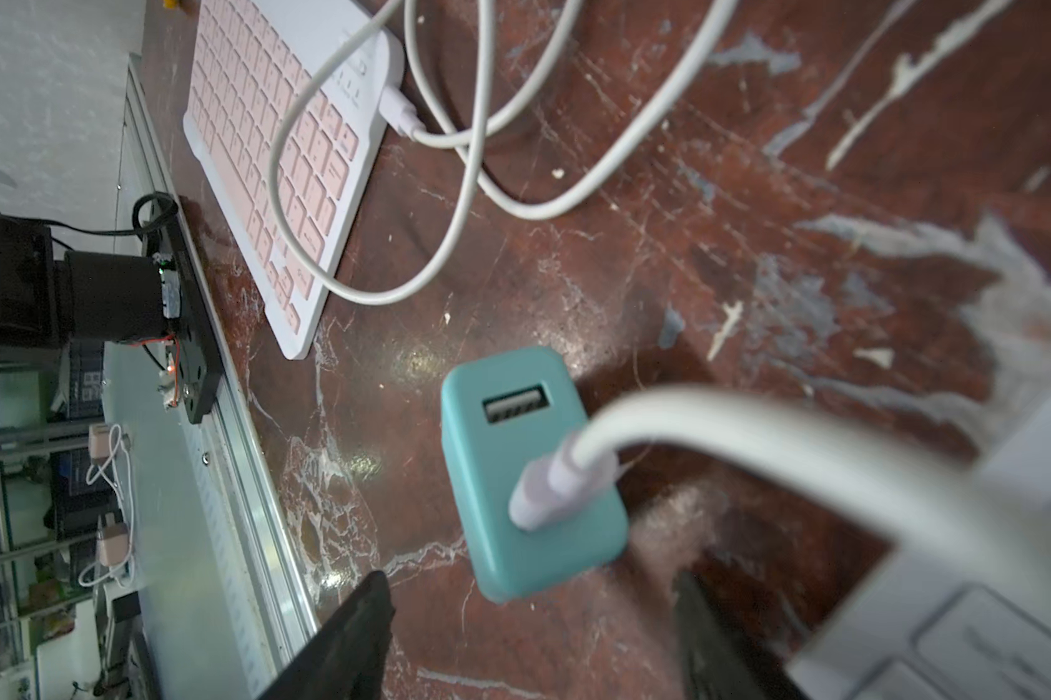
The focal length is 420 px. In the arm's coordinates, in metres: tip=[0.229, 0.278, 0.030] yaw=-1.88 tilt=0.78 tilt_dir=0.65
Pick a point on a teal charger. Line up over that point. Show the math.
Teal charger: at (511, 399)
Spot straight below the gripper: (584, 548)
Error right in the picture ≈ 0.005 m, after correcting for the viewing angle (in raw pixels, the point is left of the landing spot)
Error up in the picture ≈ 0.041 m
Picture right, in the arm's axes = (cos(yaw), sin(yaw)) = (cos(-1.88), sin(-1.88)) = (-0.304, -0.953)
Picture up, in the arm's axes = (-sin(yaw), cos(yaw)) = (0.953, -0.304)
Move = error right × picture right + error up × picture up = 0.005 × (-0.304, -0.953) + 0.041 × (0.953, -0.304) = (0.038, -0.017) m
Goal = tip + move = (0.229, 0.278) + (0.038, -0.017) = (0.267, 0.261) m
Distance to move = √(0.038² + (-0.017)²) = 0.042 m
Lined up to begin with (within 0.02 m)? 0.042 ≥ 0.02, so no
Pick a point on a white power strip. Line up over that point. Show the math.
White power strip: at (927, 649)
Spot straight below the gripper: (584, 548)
Error right in the picture ≈ 0.066 m
Error up in the picture ≈ 0.005 m, after correcting for the viewing angle (in raw pixels, the point is below the landing spot)
Picture right, in the arm's axes = (cos(yaw), sin(yaw)) = (cos(-1.88), sin(-1.88)) = (-0.304, -0.953)
Picture up, in the arm's axes = (-sin(yaw), cos(yaw)) = (0.953, -0.304)
Move = error right × picture right + error up × picture up = 0.066 × (-0.304, -0.953) + 0.005 × (0.953, -0.304) = (-0.015, -0.064) m
Goal = tip + move = (0.229, 0.278) + (-0.015, -0.064) = (0.214, 0.214) m
Distance to move = √((-0.015)² + (-0.064)²) = 0.066 m
Lined up to begin with (within 0.02 m)? 0.066 ≥ 0.02, so no
